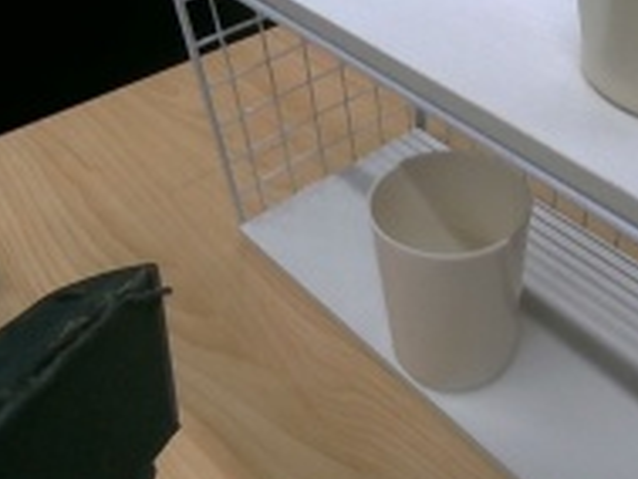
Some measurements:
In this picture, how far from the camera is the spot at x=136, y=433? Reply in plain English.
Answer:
83 millimetres or so.
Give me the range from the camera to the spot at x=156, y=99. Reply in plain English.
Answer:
625 millimetres.
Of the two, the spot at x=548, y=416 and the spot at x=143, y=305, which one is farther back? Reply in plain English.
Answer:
I think the spot at x=548, y=416.
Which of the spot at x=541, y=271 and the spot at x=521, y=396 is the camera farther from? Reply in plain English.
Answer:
I'd go with the spot at x=541, y=271.
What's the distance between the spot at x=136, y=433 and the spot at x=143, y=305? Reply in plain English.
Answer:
They're about 14 millimetres apart.
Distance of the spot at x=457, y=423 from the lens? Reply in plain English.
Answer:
Maybe 353 millimetres.
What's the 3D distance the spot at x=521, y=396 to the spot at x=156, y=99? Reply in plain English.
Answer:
~401 millimetres
